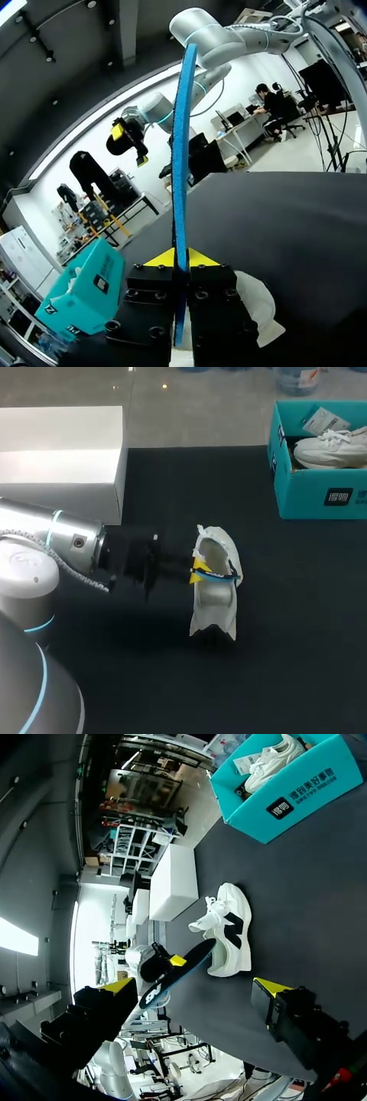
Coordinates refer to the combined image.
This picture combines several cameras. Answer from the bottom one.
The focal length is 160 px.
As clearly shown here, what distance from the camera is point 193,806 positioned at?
2.84 m

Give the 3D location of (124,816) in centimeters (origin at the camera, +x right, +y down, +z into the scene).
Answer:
(-130.1, -216.0, 277.6)

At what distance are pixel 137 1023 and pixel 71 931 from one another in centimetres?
348.8

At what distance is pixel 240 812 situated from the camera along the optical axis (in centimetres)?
29.3

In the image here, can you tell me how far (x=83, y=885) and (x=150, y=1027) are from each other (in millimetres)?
4549

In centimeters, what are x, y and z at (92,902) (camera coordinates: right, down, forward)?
(-281.7, -47.4, 441.1)

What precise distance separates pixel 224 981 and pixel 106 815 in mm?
3612

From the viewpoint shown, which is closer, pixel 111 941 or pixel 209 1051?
pixel 209 1051

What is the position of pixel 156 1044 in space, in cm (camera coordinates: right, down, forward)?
(-86.6, 363.9, 354.6)

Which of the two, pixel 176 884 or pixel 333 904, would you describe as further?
pixel 176 884

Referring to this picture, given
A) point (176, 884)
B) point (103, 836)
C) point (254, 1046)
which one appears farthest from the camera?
point (103, 836)

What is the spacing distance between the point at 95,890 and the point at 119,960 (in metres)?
2.33

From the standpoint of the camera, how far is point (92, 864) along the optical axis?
14.375ft

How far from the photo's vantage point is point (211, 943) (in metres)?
0.41

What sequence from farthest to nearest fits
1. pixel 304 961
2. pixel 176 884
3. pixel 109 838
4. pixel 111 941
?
pixel 111 941 > pixel 109 838 > pixel 176 884 > pixel 304 961

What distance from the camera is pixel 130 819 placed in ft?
9.18

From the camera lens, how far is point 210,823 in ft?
7.12

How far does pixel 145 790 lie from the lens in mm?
3803

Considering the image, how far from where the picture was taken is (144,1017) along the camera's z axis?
2.37 m

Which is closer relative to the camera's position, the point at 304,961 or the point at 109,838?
the point at 304,961

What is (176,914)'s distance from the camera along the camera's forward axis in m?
0.92

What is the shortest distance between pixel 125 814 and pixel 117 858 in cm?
182.8

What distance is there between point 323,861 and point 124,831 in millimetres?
3723
